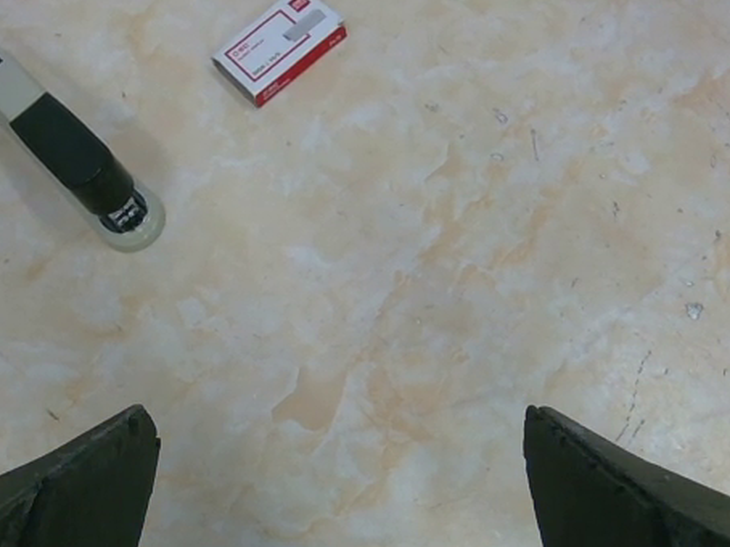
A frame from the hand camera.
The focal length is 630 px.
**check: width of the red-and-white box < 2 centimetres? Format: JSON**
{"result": false}

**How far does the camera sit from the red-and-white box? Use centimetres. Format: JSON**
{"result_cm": 35}

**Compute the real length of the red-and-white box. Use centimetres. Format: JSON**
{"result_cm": 7}

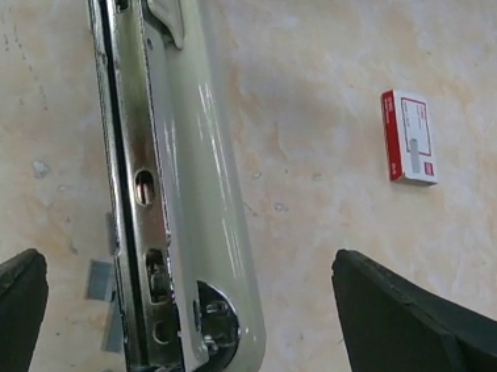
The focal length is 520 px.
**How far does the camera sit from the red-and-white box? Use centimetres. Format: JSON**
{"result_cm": 37}

